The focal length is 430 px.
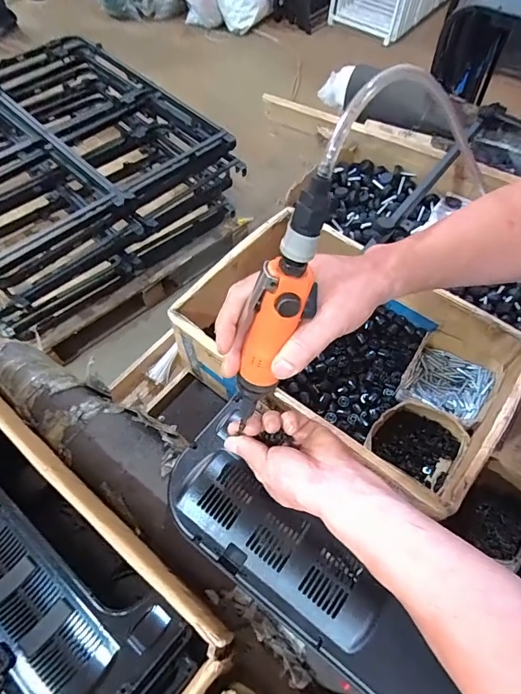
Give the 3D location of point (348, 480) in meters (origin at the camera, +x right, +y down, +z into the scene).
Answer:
(0.084, 0.126, 0.397)

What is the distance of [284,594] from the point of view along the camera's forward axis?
436 millimetres

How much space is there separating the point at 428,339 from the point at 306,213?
1.994 ft

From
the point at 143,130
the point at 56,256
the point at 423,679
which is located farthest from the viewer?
the point at 143,130

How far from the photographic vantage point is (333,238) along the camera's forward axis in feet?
2.578

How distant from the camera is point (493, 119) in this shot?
0.898 metres

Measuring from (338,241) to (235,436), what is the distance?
464 mm

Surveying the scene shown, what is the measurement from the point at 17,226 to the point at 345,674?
193.1 centimetres

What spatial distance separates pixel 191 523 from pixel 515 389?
1.633 feet

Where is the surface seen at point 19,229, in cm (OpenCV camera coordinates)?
(-98.3, -47.8, 179.7)

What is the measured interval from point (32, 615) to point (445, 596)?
435 mm

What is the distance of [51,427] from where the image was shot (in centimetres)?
58.9

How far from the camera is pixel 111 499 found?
55.2 cm

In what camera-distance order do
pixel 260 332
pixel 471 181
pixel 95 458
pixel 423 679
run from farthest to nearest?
pixel 471 181 → pixel 95 458 → pixel 423 679 → pixel 260 332

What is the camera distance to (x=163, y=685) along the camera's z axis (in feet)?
1.508

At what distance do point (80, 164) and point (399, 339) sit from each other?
1304 mm

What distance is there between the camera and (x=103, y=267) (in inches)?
63.50

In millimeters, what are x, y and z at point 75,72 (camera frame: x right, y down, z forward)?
(-870, -1290, 2084)

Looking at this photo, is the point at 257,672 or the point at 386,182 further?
the point at 386,182

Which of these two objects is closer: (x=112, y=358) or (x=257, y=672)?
(x=257, y=672)

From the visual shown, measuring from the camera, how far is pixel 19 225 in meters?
1.795

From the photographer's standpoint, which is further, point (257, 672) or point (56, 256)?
point (56, 256)

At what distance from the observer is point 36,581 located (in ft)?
1.596
